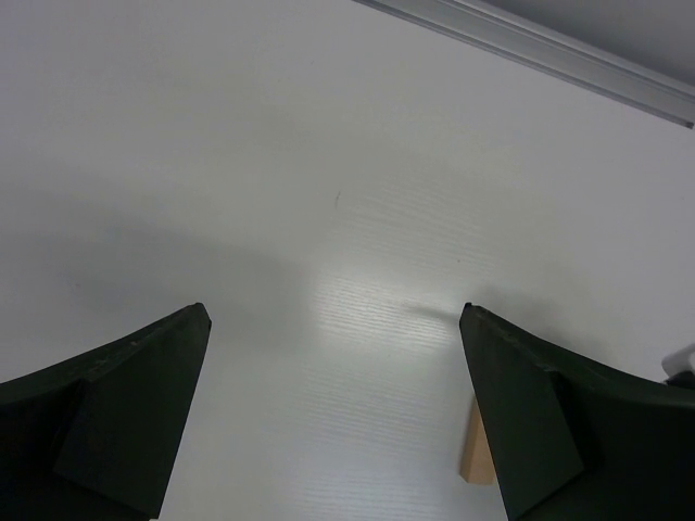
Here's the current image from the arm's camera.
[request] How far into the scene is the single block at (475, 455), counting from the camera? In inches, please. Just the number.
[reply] 14.6
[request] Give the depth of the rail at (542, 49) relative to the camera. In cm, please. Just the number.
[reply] 40.7
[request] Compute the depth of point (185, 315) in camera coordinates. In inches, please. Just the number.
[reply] 5.2
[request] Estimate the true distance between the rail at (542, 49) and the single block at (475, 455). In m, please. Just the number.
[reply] 0.384
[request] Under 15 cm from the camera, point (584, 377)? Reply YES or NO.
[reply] YES
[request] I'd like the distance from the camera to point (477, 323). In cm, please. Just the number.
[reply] 12.9
